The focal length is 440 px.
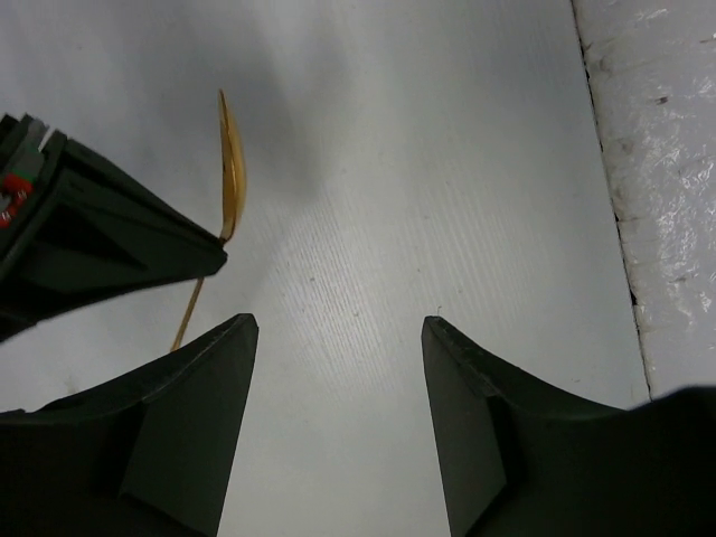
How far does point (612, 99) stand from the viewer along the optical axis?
0.24 m

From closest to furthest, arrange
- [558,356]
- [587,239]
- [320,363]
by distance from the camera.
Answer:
1. [587,239]
2. [558,356]
3. [320,363]

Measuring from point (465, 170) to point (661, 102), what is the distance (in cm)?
10.9

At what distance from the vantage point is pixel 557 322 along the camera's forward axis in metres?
0.28

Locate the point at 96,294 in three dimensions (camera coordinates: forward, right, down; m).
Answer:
(0.191, -0.113, 0.009)

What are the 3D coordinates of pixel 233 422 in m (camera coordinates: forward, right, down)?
(0.124, -0.034, 0.042)

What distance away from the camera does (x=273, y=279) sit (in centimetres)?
31.1

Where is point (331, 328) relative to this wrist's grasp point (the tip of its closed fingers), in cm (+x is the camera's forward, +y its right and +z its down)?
(16.5, -1.0, 2.1)

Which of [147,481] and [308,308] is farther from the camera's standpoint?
[308,308]

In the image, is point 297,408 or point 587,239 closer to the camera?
point 587,239

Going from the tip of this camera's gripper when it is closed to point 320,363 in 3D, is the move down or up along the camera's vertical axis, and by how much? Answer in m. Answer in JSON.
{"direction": "down", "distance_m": 0.048}

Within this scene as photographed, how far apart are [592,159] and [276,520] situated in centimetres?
37.3

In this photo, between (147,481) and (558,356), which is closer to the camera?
(147,481)

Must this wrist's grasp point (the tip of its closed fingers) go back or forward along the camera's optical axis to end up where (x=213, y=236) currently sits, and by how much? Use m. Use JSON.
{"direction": "forward", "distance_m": 0.062}

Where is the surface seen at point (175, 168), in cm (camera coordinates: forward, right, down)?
(29.9, -12.2, -7.3)

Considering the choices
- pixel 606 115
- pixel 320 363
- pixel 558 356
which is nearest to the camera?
pixel 606 115

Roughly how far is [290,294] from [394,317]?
0.07m

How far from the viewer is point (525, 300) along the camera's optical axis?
0.28m

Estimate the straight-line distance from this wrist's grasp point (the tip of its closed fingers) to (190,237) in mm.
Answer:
90

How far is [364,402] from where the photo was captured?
0.33m

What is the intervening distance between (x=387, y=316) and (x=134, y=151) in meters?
0.21

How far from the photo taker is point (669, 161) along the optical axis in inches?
9.64

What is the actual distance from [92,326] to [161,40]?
225 millimetres

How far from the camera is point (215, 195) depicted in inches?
11.79

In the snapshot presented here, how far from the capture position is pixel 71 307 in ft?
0.61

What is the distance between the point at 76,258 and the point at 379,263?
0.17 m

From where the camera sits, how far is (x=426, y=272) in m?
0.29
